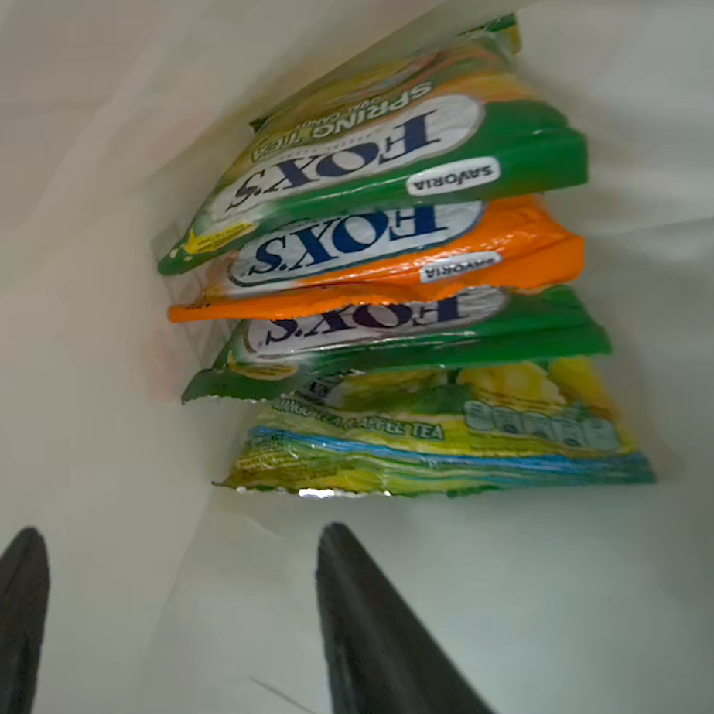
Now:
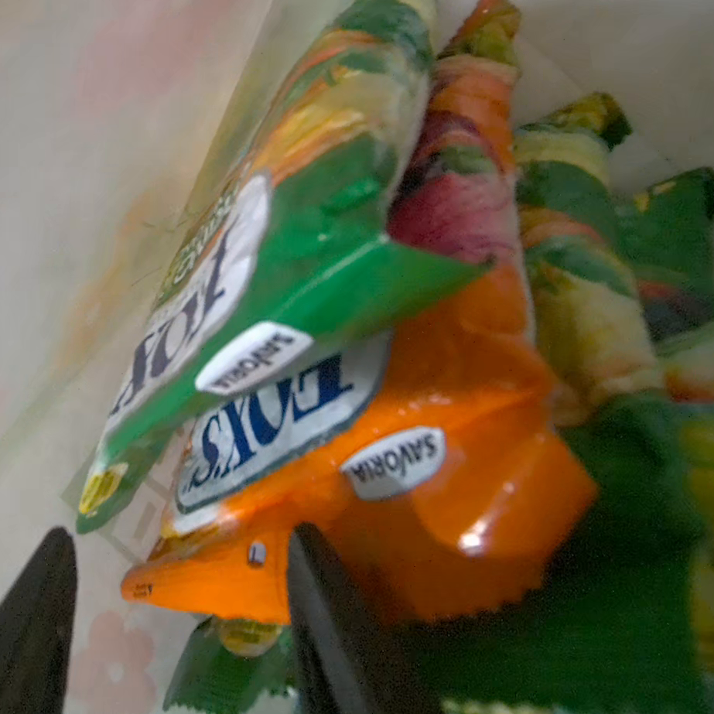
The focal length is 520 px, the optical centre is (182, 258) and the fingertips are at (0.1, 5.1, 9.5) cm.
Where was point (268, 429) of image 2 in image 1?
[356, 245]
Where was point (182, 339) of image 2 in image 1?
[366, 161]
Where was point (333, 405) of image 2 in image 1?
[428, 235]
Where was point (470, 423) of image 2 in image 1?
[535, 250]
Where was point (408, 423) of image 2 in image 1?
[491, 247]
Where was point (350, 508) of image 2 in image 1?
[412, 288]
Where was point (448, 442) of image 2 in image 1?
[504, 261]
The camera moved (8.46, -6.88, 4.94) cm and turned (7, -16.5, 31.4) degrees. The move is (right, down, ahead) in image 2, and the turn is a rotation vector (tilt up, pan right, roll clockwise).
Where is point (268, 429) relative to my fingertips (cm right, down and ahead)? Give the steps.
Match in image 1: (356, 245)
Lens distortion: small
Without the rotation = (356, 245) rotated by (-7, 16.5, -31.4) degrees = (515, 163)
Disparity in y = 163 − 429 = -266 px
Pixels from centre = 163 − 258 = -95 px
Depth = (focal length × move down − pixels from centre × move ahead) / disparity = (520 × (-6.88) − (-95) × 4.94) / (-266) = (-3577.6 − (-469.3)) / (-266) = -3108.3 / (-266) = 11.7 cm
Right of the camera ≈ 1.9 cm
Down from the camera ≈ 3.6 cm
From the fingertips = (right, down, depth) − fingertips = (1.9, 3.6, 11.7) − (0.1, 5.1, 9.5) = (1.8, -1.5, 2.2) cm
Would the fingertips close on that exact spot? no
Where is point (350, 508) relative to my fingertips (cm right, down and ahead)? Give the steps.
Match in image 1: (412, 288)
Lens distortion: small
Without the rotation = (412, 288) rotated by (-7, 16.5, -31.4) degrees = (611, 166)
Disparity in y = 166 − 508 = -342 px
Pixels from centre = 166 − 258 = -92 px
Depth = (focal length × move down − pixels from centre × move ahead) / disparity = (520 × (-6.88) − (-92) × 4.94) / (-342) = (-3577.6 − (-454.48)) / (-342) = -3123.12 / (-342) = 9.1 cm
Right of the camera ≈ 3.0 cm
Down from the camera ≈ 4.1 cm
From the fingertips = (right, down, depth) − fingertips = (3.0, 4.1, 9.1) − (0.1, 5.1, 9.5) = (2.9, -1.0, -0.4) cm
Would the fingertips close on that exact spot? maybe
